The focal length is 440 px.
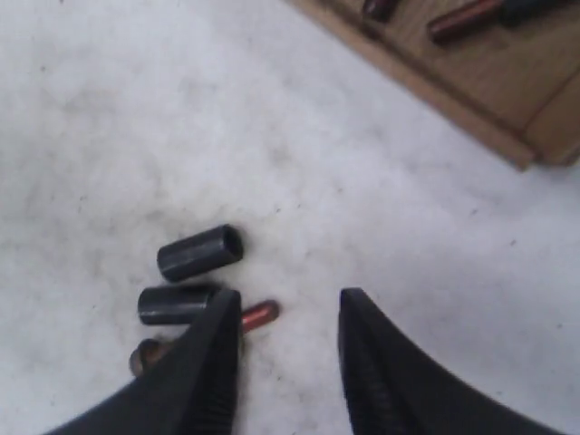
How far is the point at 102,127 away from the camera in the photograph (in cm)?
20.7

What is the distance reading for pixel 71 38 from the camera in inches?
8.04

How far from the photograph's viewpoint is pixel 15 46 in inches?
8.34

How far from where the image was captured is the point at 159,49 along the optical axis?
19.5 cm

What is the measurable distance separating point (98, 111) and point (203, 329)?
150 mm

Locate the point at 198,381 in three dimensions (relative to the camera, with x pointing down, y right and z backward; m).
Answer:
(0.031, -0.015, -0.074)

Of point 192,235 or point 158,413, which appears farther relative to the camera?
point 192,235

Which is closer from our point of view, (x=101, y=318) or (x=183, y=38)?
(x=183, y=38)

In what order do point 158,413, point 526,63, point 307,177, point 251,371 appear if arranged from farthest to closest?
1. point 251,371
2. point 307,177
3. point 526,63
4. point 158,413

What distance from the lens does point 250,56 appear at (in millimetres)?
186

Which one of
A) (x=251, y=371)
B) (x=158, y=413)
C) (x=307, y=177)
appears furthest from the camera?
(x=251, y=371)

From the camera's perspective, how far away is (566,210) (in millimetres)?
166

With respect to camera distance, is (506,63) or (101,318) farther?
(101,318)

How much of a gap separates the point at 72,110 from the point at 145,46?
0.157ft

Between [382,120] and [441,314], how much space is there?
0.083 metres

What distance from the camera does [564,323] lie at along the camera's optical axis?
0.567 ft

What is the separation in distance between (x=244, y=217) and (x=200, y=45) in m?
0.076

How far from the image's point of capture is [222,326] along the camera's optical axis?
0.094 meters

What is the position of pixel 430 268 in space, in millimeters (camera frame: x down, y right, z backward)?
(29, 57, -182)

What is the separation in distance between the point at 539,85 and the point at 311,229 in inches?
4.00

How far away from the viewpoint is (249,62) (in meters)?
0.186

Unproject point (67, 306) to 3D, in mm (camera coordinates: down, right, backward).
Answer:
(56, -114, -229)
